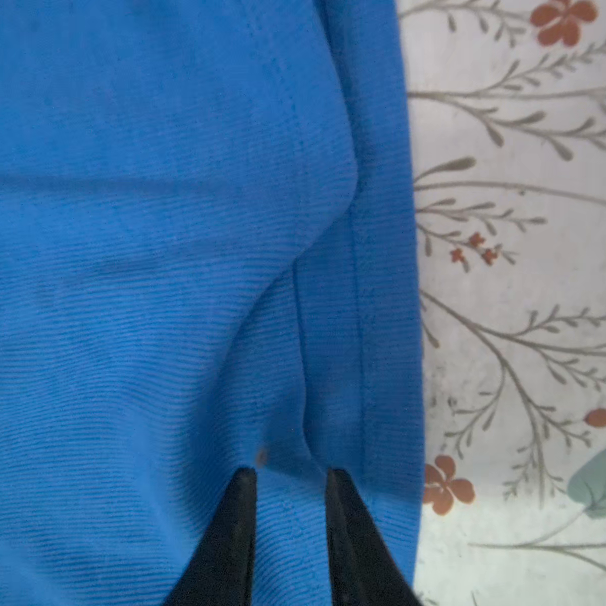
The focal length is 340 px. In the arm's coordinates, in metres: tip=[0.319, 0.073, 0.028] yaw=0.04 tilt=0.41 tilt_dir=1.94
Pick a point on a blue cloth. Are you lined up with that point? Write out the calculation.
Blue cloth: pixel (114, 301)
Spot straight below the gripper: (294, 460)
Gap right in the image ≈ -0.051 m
Gap up in the image ≈ 0.048 m
Image right, in the arm's axes = (cos(yaw), sin(yaw)) = (cos(0.04), sin(0.04)) = (0.999, 0.040)
Image up, in the arm's axes = (-sin(yaw), cos(yaw)) = (-0.040, 0.999)
Move = gap right * image right + gap up * image up = -0.051 * (0.999, 0.040) + 0.048 * (-0.040, 0.999) = (-0.053, 0.046) m
New position = tip + move = (0.319, 0.073) + (-0.053, 0.046) = (0.266, 0.119) m
Length of the move = sqrt((-0.053)^2 + 0.046^2) = 0.070 m
Lined up (within 0.02 m)? 0.070 >= 0.02, so no
